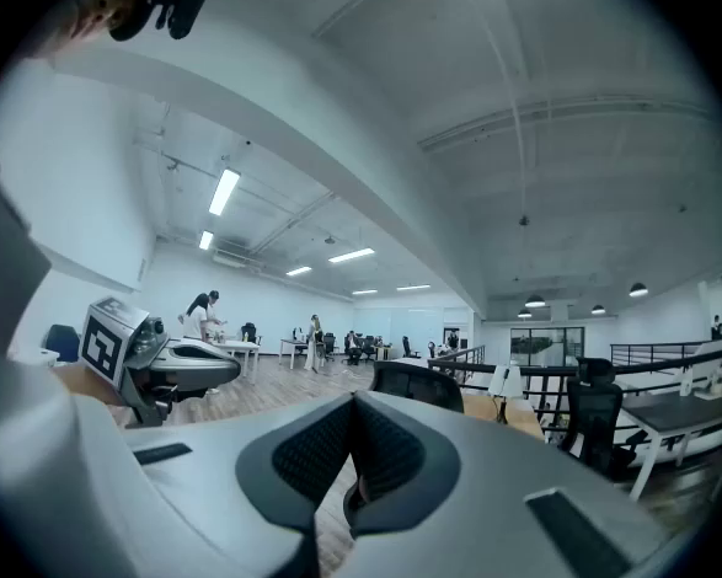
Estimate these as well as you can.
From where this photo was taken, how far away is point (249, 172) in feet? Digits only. 7.6
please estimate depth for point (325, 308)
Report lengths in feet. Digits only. 23.7
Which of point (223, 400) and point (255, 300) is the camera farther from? point (255, 300)
